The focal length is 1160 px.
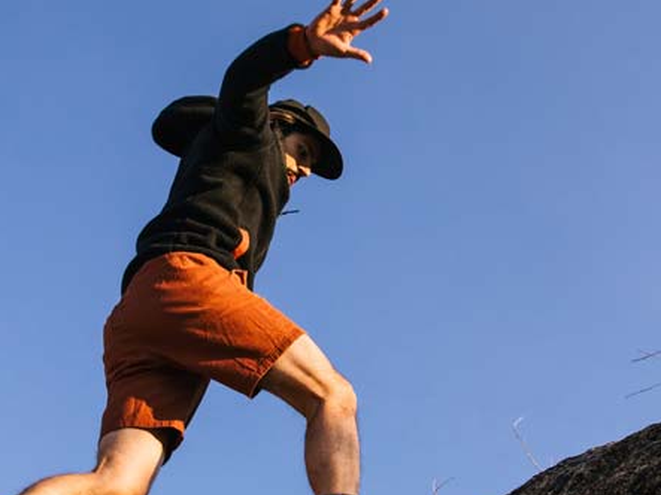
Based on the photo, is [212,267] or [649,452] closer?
[649,452]

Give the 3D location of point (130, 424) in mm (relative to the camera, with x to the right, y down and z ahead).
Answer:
(-680, 602, 3907)

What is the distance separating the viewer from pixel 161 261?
13.3 feet

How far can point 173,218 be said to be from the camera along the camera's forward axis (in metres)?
4.22

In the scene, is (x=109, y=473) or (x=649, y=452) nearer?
(x=649, y=452)

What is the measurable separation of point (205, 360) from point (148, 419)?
0.94 feet

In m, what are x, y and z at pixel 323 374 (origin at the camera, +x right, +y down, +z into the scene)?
(-0.03, 0.44, 4.00)

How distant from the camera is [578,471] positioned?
2948mm

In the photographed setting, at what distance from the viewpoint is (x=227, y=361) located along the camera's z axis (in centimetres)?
392

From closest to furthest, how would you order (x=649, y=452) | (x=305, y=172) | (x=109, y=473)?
(x=649, y=452) → (x=109, y=473) → (x=305, y=172)

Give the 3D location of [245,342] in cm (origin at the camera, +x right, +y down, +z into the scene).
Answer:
(-29, 32, 392)

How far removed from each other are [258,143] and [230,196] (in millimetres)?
233

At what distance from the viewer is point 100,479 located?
3.66 meters

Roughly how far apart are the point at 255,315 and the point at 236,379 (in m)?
0.23

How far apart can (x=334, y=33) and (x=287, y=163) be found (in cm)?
75

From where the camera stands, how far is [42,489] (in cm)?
349

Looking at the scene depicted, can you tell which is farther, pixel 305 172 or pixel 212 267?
pixel 305 172

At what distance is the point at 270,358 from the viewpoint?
3932 mm

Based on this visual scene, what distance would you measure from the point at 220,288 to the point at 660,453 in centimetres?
175

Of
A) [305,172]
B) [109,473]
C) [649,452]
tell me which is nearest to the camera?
[649,452]

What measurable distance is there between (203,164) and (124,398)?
0.93 m

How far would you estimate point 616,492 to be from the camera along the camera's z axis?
2.65 metres

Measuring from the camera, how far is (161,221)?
13.9 feet
